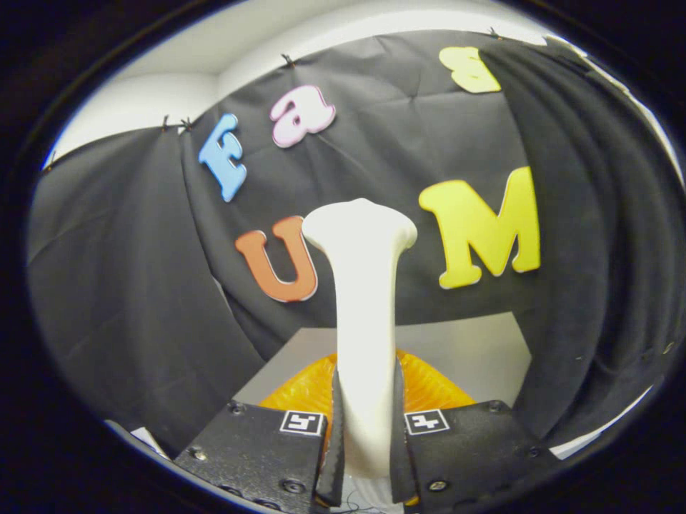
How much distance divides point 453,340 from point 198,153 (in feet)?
3.52

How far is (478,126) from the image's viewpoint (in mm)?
415

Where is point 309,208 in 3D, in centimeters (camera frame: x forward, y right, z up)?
(63.1, -9.7, 15.5)

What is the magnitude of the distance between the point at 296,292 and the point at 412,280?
0.38 meters

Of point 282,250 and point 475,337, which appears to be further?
point 282,250

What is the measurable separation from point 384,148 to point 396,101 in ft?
0.55

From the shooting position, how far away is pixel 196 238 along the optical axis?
0.74m

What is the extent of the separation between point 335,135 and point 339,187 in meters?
0.17

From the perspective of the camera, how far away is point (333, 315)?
0.72 meters

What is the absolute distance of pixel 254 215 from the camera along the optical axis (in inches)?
27.22

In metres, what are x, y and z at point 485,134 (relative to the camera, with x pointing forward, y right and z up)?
(0.416, 0.347, 0.363)

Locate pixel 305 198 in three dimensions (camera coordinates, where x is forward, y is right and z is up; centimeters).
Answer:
(62.6, -10.8, 18.7)

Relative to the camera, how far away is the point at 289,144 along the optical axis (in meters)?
0.58

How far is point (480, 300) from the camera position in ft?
1.82

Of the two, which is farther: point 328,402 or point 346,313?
point 346,313

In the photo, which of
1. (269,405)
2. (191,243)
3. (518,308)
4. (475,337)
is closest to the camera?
(269,405)

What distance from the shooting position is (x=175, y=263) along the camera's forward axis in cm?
63.3

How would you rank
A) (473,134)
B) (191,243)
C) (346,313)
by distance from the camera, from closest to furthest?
(346,313), (473,134), (191,243)

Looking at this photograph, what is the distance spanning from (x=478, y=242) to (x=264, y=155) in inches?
26.64

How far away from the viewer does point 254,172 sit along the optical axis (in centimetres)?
64.1

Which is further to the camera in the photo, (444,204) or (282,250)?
(282,250)

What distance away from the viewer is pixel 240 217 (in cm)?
71.0

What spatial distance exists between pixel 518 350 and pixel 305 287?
0.61 metres
